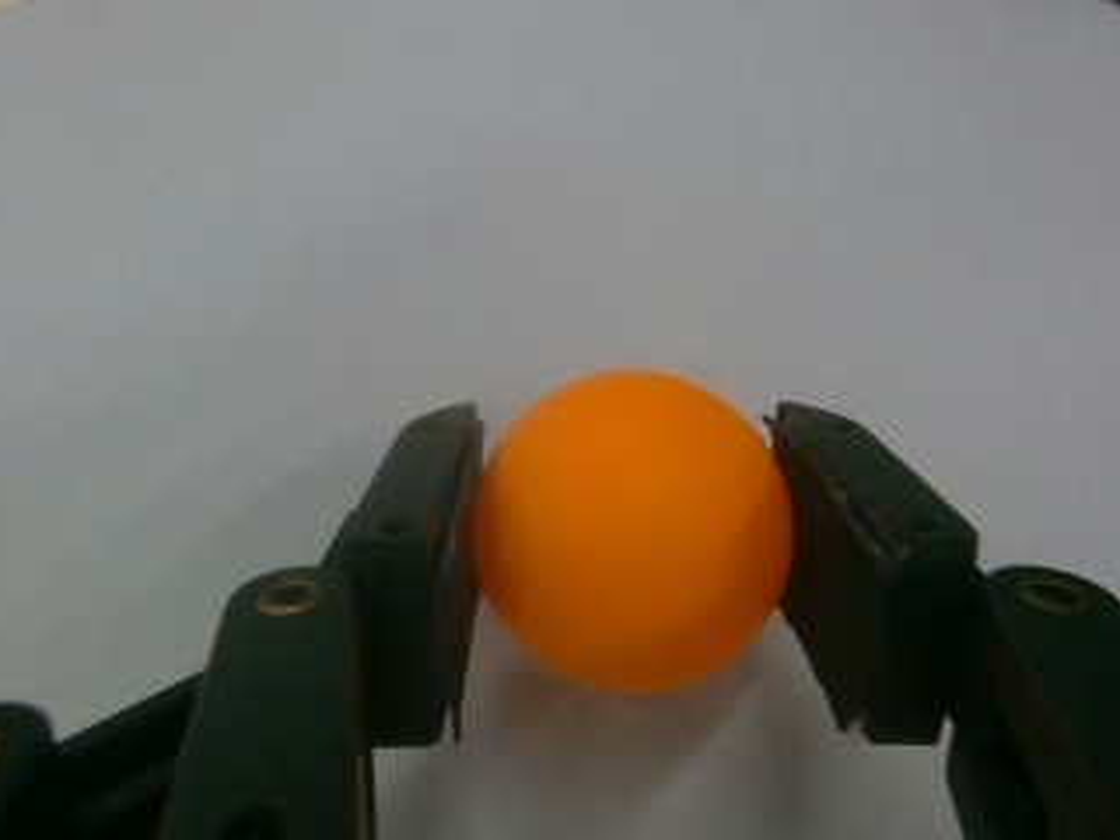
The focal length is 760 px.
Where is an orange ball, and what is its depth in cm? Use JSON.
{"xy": [631, 540], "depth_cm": 7.2}
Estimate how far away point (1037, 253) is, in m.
0.175
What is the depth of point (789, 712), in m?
0.113
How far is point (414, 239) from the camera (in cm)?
15.7
